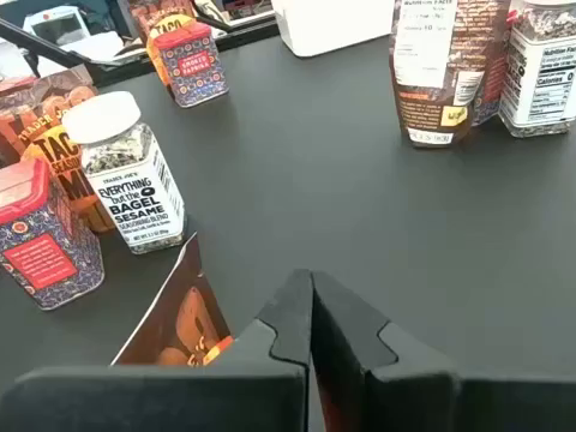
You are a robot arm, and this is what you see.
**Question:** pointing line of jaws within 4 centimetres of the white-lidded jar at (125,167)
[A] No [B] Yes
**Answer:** A

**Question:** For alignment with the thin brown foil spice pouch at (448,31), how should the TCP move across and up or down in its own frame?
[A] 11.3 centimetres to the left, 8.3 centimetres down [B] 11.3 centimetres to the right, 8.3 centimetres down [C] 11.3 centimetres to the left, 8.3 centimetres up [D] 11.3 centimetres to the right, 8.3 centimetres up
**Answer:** D

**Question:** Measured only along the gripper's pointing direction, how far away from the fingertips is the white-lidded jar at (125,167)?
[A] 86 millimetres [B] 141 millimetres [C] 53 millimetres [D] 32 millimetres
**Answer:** B

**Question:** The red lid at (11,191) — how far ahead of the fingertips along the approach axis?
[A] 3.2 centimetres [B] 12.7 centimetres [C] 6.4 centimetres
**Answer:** B

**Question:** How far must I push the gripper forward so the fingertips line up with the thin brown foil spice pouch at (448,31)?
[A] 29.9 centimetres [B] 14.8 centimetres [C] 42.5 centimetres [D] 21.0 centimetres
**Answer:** D

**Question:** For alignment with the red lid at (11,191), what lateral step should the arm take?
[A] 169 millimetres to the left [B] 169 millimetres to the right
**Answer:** A

